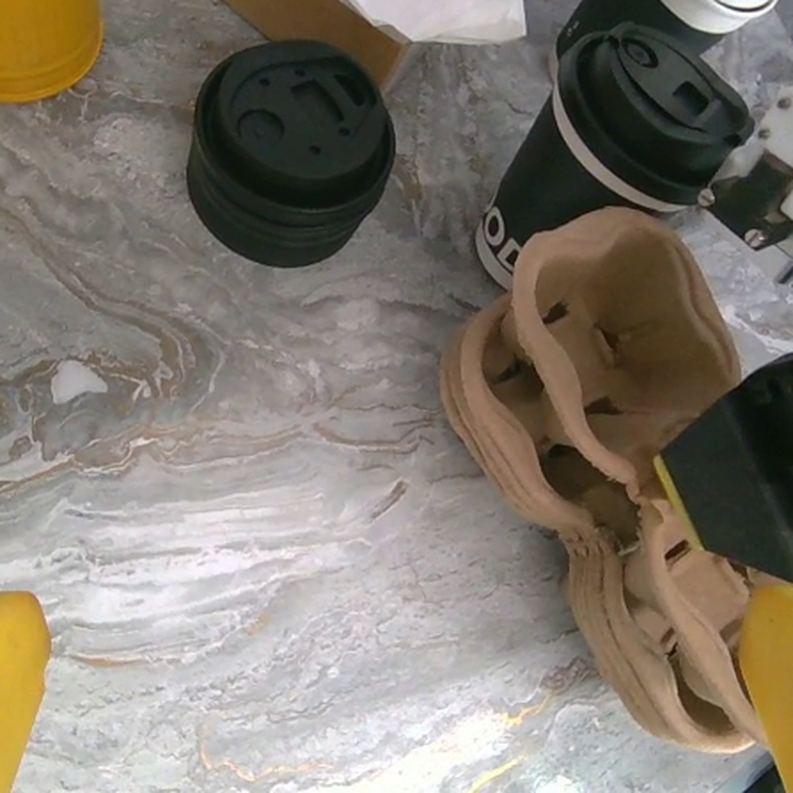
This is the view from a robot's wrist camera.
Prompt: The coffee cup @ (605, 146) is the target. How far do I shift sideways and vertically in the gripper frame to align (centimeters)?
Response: 8.6 centimeters to the right, 3.2 centimeters up

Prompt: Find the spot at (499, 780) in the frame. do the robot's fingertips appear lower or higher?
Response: higher

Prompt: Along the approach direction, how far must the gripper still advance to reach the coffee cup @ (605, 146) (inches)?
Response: 8.8 inches

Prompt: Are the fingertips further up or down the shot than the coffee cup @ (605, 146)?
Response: down

